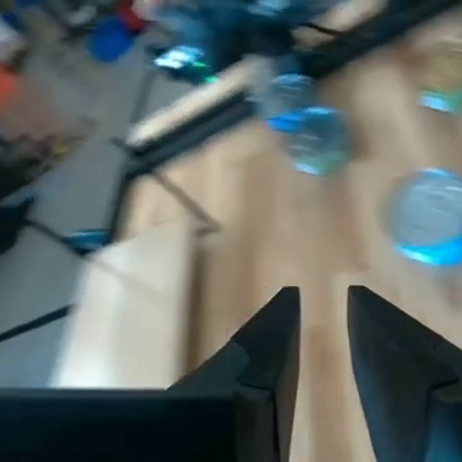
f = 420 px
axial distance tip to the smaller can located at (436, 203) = 0.270 metres
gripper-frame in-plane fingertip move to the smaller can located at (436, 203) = right: 0.122 metres / down: 0.047 metres
